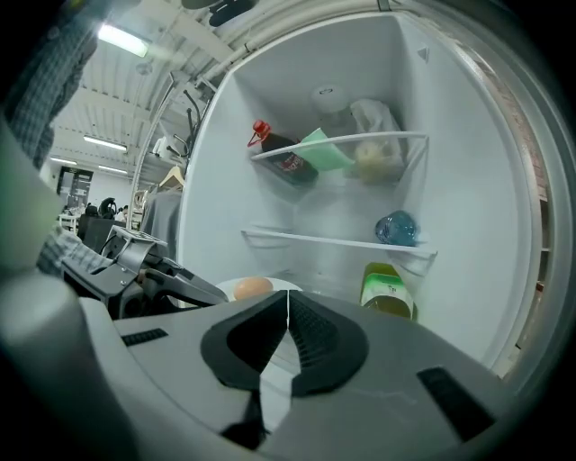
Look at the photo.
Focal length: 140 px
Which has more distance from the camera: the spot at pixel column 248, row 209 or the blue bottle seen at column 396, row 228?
Looks like the spot at pixel column 248, row 209.
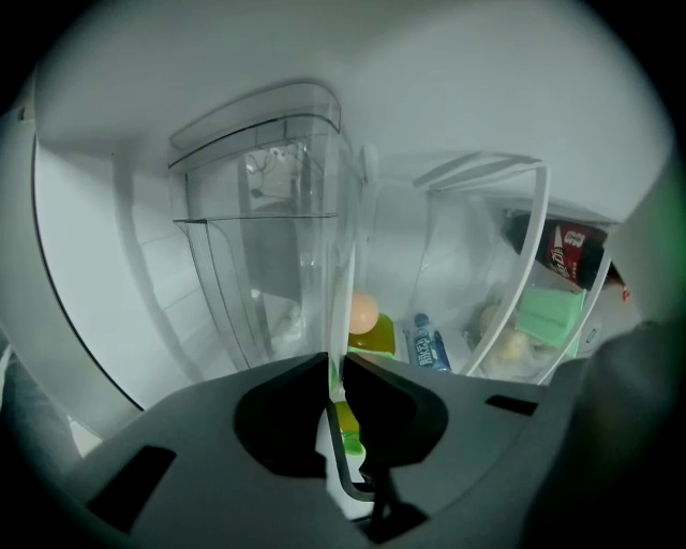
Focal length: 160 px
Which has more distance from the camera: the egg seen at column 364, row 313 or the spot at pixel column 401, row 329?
Looks like the spot at pixel column 401, row 329.
